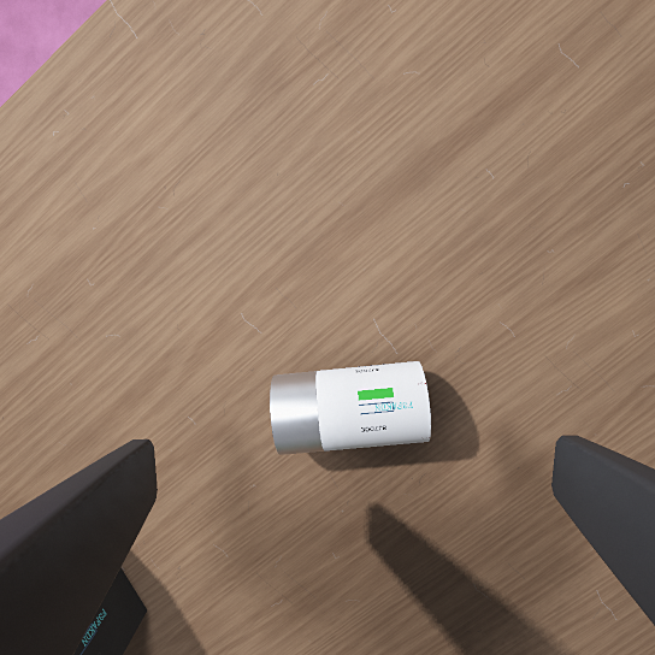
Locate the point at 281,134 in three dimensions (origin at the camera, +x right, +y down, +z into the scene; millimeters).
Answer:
(-19, -80, 186)

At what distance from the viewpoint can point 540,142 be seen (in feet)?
0.603

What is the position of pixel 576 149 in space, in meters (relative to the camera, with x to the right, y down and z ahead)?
(0.102, -0.073, 0.184)

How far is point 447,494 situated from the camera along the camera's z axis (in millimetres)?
207

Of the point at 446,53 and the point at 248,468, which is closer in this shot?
the point at 446,53

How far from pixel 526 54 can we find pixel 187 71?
13.8cm

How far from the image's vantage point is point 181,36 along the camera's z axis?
182 millimetres

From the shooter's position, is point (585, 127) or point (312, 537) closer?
point (585, 127)

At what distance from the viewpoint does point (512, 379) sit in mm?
198

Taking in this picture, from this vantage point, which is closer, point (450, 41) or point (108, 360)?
point (450, 41)

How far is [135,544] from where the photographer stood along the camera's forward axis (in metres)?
0.215

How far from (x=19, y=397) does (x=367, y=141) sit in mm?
194

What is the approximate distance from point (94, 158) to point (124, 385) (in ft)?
0.327

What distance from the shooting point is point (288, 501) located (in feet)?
0.687

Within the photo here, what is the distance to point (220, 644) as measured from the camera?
0.727 ft

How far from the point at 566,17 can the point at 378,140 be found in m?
0.086

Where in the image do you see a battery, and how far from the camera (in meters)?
(349, 408), 0.169 meters

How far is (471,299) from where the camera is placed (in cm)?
19.4
